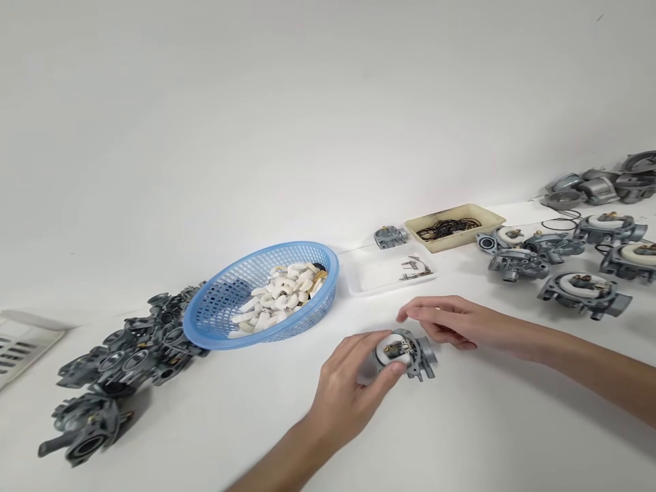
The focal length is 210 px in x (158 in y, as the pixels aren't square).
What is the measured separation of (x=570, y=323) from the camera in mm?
237

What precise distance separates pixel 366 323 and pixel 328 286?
0.11 m

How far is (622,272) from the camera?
24.0 cm

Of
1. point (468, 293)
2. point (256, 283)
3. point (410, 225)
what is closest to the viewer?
point (468, 293)

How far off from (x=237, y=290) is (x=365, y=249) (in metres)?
0.32

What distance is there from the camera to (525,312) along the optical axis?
0.875 ft

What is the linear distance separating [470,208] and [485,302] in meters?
0.31

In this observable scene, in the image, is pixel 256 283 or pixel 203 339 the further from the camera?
pixel 256 283

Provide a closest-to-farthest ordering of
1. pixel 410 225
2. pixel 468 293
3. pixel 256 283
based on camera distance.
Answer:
pixel 468 293 → pixel 410 225 → pixel 256 283

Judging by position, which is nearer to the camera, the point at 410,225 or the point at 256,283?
the point at 410,225

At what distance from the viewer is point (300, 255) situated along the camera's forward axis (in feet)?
1.63

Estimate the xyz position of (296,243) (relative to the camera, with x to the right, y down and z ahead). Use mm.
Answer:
(-66, -6, 486)

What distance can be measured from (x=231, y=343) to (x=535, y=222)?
631mm

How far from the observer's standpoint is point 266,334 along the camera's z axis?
11.90 inches

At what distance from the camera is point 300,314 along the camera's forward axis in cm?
30.7

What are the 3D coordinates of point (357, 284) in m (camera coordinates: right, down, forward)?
(0.063, 0.106, 0.435)

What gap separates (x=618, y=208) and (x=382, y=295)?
52.7 centimetres

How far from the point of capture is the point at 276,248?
0.52m

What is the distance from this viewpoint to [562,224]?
372mm

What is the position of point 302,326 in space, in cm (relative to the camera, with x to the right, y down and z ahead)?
(-3.8, 17.1, 35.1)

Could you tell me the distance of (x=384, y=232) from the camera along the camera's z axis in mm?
471

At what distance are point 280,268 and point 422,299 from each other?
35.8cm
